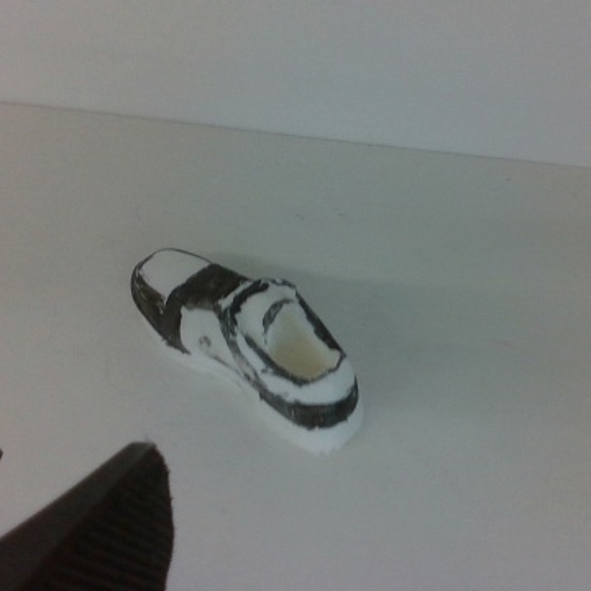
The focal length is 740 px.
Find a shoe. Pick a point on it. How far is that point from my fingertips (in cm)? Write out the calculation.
Where the fingertips would meet: pixel (391, 499), depth ≈ 11.9 cm
Shoe: pixel (233, 320), depth ≈ 38.6 cm
Ahead = object depth − fingertip depth = 38.6 − 11.9 = 26.7 cm
Right of the fingertips ≈ -6.5 cm
Down from the fingertips ≈ -2.1 cm
Distance = √(ahead² + right² + down²) = √(26.7² + (-6.5)² + (-2.1)²) = 27.6 cm
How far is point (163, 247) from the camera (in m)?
0.512
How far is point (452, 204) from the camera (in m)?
0.558
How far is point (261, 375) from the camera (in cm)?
37.9
